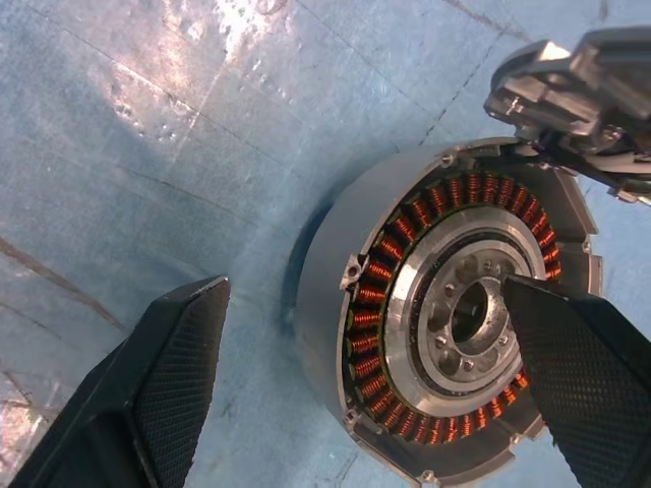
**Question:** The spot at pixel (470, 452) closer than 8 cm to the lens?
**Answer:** Nope

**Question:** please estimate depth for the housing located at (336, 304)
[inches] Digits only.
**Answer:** 3.6

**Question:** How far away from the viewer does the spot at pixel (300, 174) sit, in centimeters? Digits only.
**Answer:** 11.4

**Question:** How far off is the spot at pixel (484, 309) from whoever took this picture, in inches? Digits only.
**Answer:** 4.1

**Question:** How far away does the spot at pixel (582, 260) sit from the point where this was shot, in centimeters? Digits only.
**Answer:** 12.1

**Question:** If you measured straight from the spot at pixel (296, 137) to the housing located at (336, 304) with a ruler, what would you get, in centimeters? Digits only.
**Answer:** 4.9

